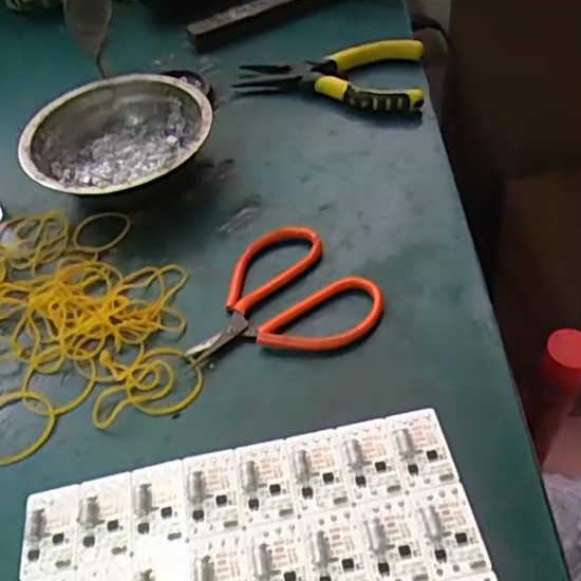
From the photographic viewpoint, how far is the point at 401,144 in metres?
0.440

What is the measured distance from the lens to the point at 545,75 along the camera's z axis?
840 mm

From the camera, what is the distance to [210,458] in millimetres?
301

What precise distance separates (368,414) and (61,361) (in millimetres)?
174

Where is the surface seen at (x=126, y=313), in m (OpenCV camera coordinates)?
(-0.096, 0.013, 0.363)

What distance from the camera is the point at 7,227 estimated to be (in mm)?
423

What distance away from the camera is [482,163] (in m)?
0.803

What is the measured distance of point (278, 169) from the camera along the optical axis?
0.439 meters

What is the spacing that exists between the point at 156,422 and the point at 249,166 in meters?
0.204

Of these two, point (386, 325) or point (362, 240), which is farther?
point (362, 240)

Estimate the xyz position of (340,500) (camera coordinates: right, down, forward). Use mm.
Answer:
(23, 97, 283)

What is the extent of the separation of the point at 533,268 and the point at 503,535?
80.7 cm

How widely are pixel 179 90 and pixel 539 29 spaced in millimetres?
515

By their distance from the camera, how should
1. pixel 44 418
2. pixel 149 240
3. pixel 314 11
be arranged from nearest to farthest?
pixel 44 418
pixel 149 240
pixel 314 11

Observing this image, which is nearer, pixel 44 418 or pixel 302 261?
pixel 44 418

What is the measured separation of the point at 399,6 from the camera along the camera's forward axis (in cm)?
55.8

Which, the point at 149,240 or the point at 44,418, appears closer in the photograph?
the point at 44,418

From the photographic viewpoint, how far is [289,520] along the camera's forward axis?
279 millimetres

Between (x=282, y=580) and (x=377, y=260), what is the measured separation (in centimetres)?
19.3

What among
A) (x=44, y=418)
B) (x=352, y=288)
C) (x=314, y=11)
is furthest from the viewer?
(x=314, y=11)

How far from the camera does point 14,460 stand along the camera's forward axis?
1.030 ft

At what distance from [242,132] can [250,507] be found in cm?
28.5

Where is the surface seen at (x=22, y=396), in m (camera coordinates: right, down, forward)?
(-0.145, 0.058, 0.337)
